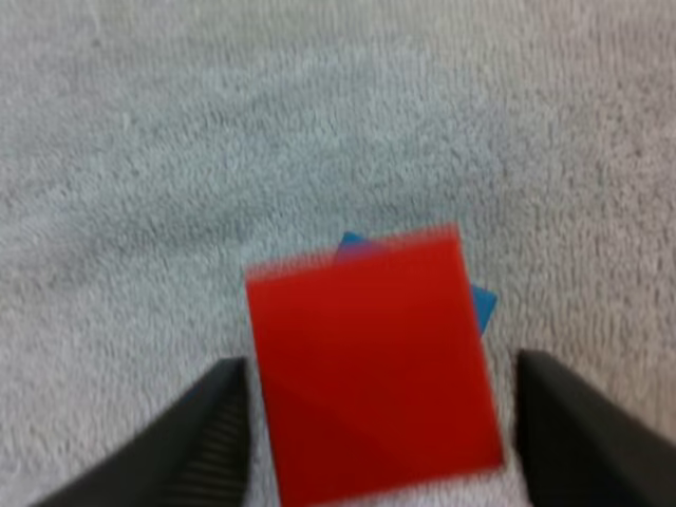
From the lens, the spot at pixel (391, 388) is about 109 mm away.
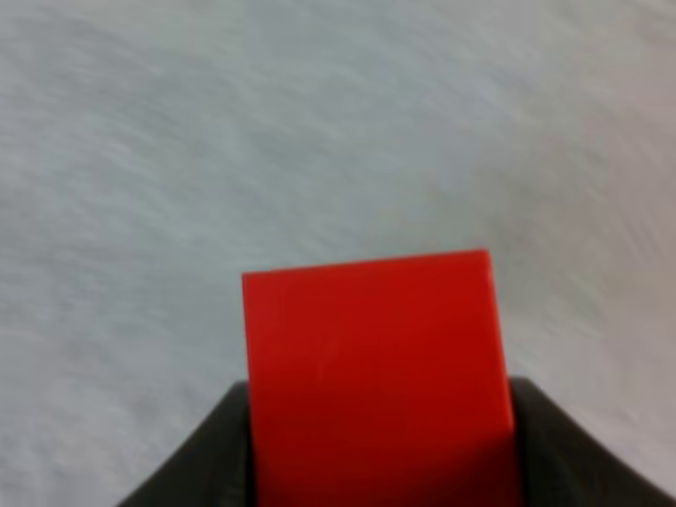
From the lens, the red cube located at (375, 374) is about 108 mm away.
